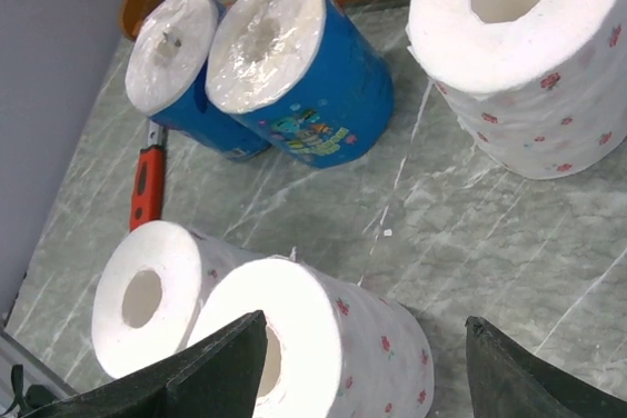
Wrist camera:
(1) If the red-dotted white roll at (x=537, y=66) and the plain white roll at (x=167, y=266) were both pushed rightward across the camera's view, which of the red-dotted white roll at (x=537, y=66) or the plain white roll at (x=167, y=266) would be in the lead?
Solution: the red-dotted white roll
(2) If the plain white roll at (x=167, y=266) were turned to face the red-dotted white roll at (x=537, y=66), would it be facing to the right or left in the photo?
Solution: right
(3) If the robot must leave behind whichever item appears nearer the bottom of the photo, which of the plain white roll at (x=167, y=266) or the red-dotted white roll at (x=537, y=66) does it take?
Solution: the red-dotted white roll
